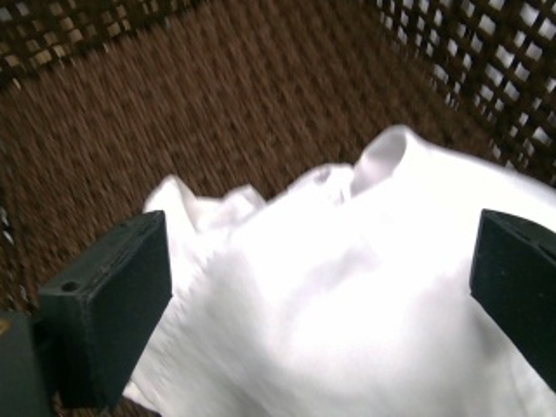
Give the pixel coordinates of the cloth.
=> column 330, row 296
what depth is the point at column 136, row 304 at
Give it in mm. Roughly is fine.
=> 77 millimeters
